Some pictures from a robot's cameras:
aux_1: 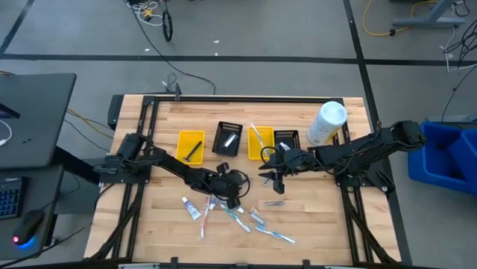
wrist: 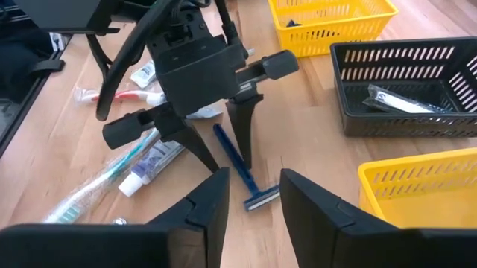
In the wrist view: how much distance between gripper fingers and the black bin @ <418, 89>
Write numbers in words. Twenty-nine centimetres
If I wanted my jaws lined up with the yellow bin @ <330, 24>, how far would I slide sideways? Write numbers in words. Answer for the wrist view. Right by eleven centimetres
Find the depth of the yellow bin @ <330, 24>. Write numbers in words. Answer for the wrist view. Thirty-one centimetres
